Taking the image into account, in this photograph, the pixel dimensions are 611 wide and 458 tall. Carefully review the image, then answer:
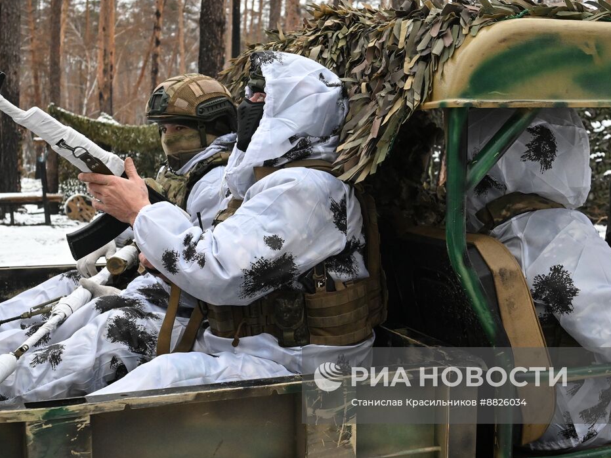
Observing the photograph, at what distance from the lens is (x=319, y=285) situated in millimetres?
2760

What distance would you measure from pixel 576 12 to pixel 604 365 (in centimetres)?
113

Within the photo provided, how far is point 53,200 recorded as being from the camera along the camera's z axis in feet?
41.0

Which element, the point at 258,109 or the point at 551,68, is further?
the point at 258,109

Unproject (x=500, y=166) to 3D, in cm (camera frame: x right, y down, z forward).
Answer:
(69, -22, 280)

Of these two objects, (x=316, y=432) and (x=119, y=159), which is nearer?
(x=316, y=432)

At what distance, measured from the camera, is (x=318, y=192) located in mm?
2663

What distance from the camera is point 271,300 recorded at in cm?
280

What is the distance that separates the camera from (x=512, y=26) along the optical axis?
2.26m

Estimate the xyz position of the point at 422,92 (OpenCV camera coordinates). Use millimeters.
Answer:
(353, -412, 2357)

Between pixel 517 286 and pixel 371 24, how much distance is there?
1.19 m

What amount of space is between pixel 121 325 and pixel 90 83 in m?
39.8

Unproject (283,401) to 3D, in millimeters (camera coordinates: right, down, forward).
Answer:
(-65, 498, 2280)

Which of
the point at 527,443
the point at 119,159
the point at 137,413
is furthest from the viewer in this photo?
the point at 119,159

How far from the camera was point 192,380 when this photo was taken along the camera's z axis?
267cm

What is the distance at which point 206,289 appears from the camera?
2.63m

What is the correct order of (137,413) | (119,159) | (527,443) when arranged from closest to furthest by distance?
(137,413) → (527,443) → (119,159)

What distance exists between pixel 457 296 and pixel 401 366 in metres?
0.63

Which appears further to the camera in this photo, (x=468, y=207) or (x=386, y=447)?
(x=468, y=207)

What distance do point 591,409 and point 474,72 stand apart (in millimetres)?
1246

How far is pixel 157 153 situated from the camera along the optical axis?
13.5m

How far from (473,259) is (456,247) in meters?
0.10

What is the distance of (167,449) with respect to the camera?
85.5 inches
